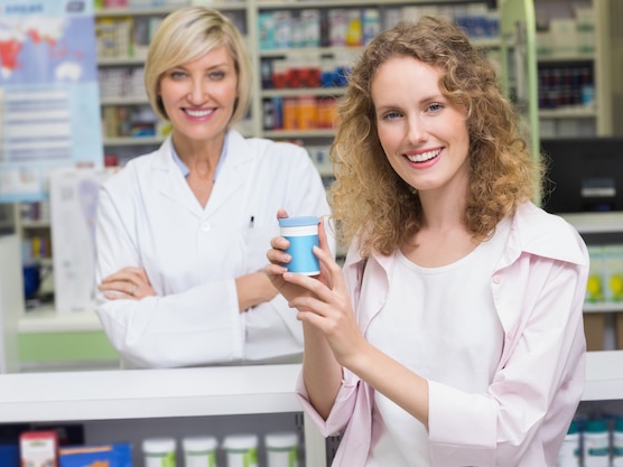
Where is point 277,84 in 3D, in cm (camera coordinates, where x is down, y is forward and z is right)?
(-102, 665, -23)

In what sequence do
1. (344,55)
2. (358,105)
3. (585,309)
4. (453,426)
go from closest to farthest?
(453,426), (358,105), (585,309), (344,55)

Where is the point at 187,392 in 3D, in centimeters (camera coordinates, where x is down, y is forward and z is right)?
(31, 192, -24)

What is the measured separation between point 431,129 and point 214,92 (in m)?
0.97

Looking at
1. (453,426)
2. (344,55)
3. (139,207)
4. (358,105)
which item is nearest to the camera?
(453,426)

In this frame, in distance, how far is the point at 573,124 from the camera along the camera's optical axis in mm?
7316

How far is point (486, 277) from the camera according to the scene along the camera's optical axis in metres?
1.60

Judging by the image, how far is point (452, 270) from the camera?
1.64 metres

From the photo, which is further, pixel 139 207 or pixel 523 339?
pixel 139 207

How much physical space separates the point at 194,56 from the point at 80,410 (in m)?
0.94

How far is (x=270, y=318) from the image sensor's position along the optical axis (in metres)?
2.34

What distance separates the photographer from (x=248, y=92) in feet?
8.41

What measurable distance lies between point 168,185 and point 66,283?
72.3 inches

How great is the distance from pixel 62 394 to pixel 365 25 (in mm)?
5111

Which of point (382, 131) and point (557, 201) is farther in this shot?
point (557, 201)

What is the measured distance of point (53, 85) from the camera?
4.42 meters

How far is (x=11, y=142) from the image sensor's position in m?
4.41

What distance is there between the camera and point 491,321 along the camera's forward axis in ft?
5.19

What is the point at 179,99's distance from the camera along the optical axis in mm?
2423

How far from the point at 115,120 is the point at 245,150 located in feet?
14.7

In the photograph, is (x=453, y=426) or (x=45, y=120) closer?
(x=453, y=426)

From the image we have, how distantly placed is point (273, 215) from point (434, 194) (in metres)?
0.82

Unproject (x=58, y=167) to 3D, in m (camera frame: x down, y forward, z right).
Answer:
(-0.30, 4.40, -1.15)
